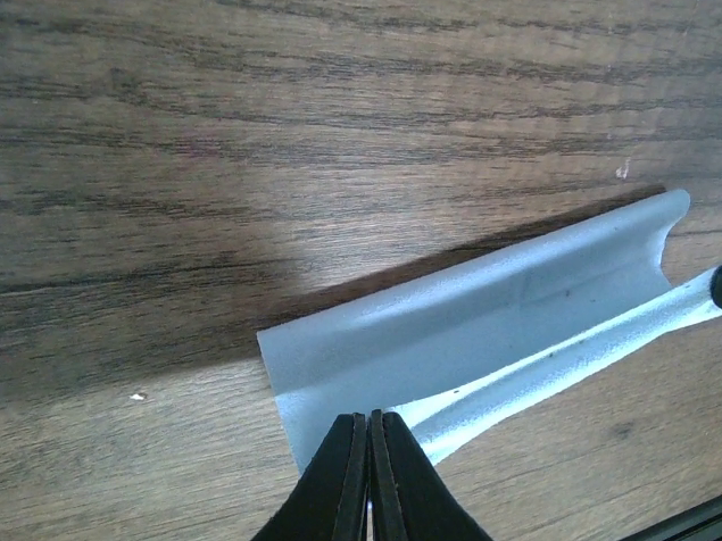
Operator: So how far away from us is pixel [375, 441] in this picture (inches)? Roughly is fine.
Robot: About 3 inches.
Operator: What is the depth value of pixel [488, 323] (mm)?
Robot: About 126 millimeters.
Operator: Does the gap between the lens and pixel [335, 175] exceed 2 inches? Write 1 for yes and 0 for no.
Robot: 1
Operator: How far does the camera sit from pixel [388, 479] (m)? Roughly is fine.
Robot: About 0.06 meters.
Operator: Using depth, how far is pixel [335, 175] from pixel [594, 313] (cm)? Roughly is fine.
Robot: About 9 centimeters.
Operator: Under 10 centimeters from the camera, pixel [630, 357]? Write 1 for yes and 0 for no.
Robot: 0
